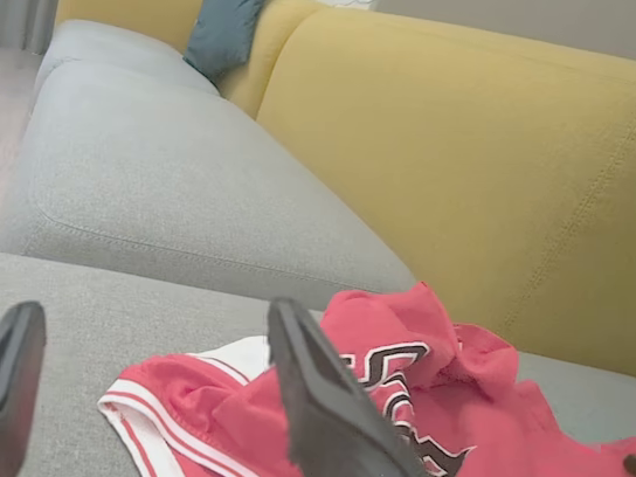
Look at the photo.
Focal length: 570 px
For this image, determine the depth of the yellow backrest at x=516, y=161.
815 millimetres
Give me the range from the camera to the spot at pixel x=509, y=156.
828 millimetres
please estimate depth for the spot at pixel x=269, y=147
1195 millimetres
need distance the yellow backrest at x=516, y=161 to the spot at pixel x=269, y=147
517 millimetres
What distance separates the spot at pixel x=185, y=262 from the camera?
627 millimetres
